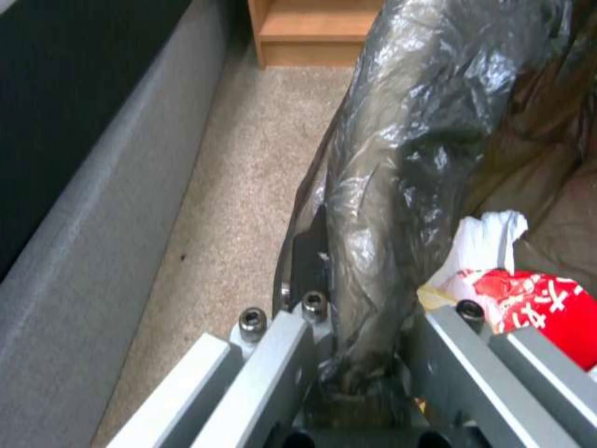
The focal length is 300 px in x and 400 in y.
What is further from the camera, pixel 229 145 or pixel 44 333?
pixel 229 145

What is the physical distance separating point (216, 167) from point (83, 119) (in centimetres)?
28.5

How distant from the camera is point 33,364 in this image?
1.036ft

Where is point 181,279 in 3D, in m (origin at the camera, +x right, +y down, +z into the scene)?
(-0.198, 0.067, 0.519)

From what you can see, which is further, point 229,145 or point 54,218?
point 229,145

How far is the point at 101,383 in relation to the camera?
413 mm

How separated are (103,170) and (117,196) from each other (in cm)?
3.6

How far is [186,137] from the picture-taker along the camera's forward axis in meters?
0.589

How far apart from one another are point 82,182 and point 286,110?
43.3 centimetres

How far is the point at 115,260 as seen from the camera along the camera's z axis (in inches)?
16.50

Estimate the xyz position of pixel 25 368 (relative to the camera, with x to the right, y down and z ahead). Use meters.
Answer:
(-0.277, 0.108, 0.307)

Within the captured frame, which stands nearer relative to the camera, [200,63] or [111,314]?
[111,314]

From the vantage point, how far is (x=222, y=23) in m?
0.745

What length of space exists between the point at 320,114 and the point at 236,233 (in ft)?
0.909

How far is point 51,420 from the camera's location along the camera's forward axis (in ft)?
1.121

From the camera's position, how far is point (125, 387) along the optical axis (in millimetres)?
442

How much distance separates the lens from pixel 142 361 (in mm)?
459
